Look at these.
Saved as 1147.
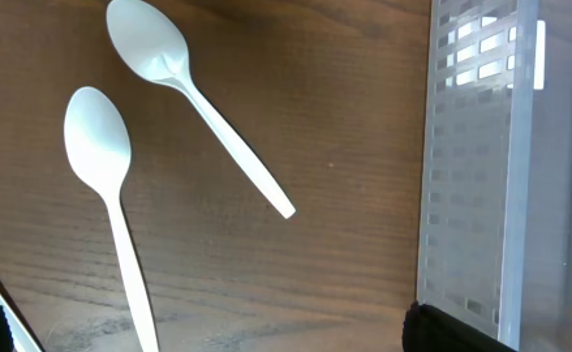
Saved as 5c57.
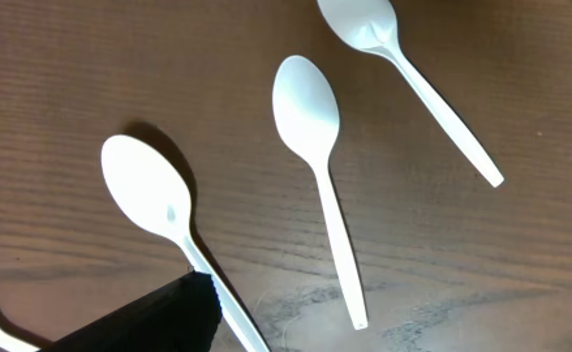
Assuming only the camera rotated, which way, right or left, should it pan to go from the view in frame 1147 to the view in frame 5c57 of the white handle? left
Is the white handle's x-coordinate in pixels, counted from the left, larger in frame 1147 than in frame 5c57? no
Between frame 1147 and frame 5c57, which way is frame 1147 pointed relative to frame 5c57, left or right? right
